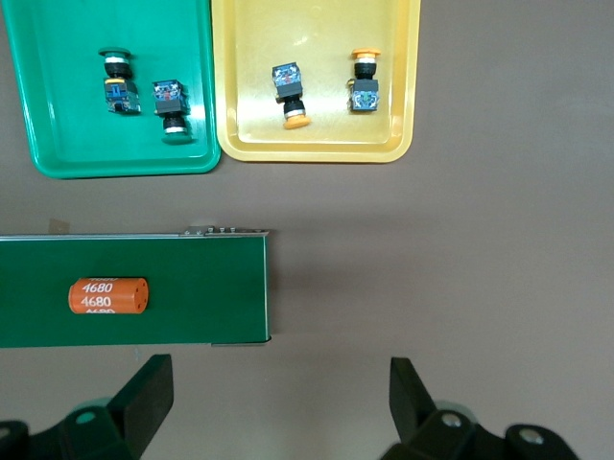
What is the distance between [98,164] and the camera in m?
0.516

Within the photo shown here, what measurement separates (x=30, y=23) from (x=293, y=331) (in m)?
0.555

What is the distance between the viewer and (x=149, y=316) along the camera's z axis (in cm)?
50.0

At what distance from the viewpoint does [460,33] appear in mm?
507

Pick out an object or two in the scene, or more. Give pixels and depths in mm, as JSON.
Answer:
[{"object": "yellow tray", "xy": [316, 144], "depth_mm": 529}, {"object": "green tray", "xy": [58, 144], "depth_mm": 516}]

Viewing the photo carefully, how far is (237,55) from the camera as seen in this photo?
0.502 meters

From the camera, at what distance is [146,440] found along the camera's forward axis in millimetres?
127

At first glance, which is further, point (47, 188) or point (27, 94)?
point (47, 188)

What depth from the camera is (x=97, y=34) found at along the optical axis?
49.0 centimetres

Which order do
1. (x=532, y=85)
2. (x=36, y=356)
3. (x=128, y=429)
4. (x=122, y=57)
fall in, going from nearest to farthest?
(x=128, y=429) < (x=122, y=57) < (x=532, y=85) < (x=36, y=356)

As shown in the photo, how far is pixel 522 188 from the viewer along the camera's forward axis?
1.825 feet

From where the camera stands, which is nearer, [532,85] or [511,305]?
[532,85]

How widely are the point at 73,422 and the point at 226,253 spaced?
389 mm

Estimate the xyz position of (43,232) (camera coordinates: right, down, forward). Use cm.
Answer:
(-39.1, 0.1, 54.0)

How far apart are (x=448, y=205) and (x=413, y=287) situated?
0.449ft

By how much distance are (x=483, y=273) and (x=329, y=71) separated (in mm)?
385

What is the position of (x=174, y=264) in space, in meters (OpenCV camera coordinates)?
(-0.178, 0.043, 0.488)

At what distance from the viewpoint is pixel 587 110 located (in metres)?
0.537
